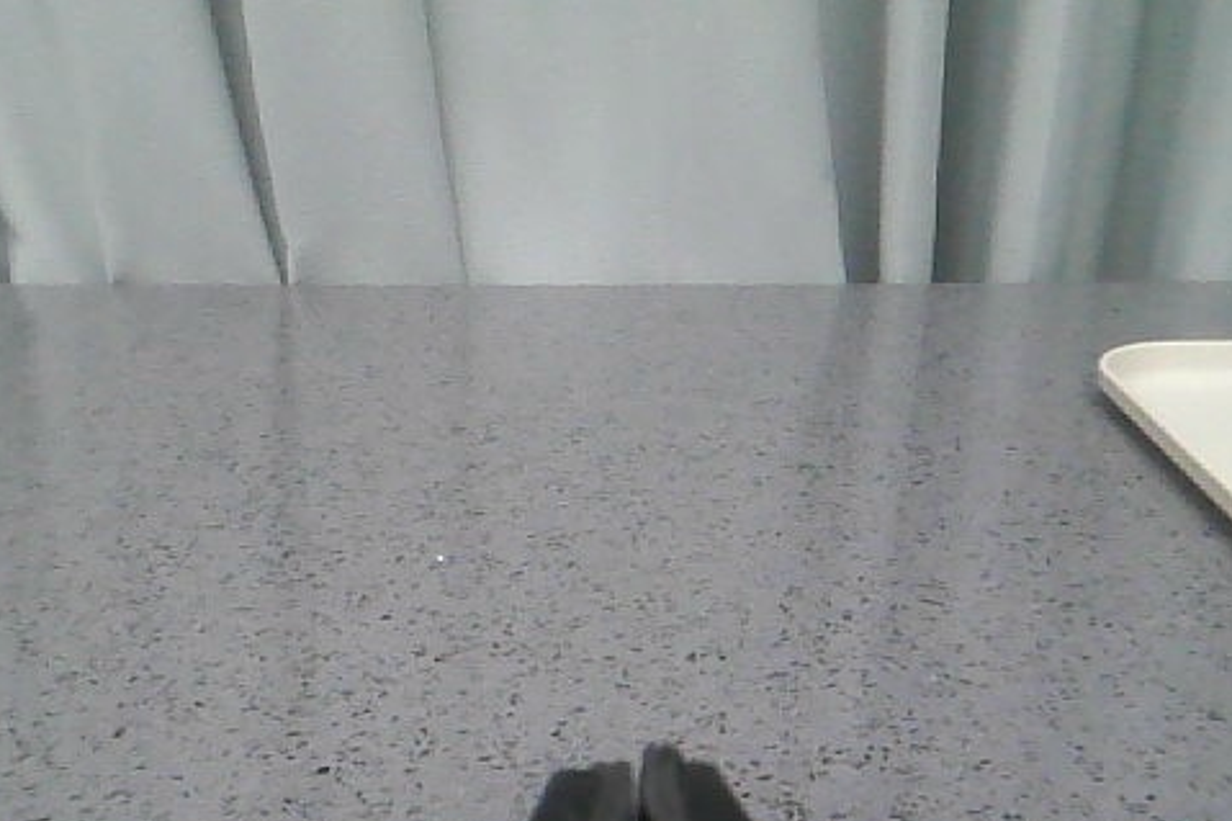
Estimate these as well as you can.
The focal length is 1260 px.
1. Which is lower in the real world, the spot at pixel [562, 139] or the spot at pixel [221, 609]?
the spot at pixel [221, 609]
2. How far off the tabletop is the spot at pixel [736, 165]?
56 millimetres
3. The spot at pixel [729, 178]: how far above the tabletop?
50 millimetres
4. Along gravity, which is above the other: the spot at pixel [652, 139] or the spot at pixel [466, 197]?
the spot at pixel [652, 139]
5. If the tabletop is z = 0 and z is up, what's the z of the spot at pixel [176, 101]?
88 millimetres
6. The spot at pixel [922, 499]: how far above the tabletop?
0 millimetres
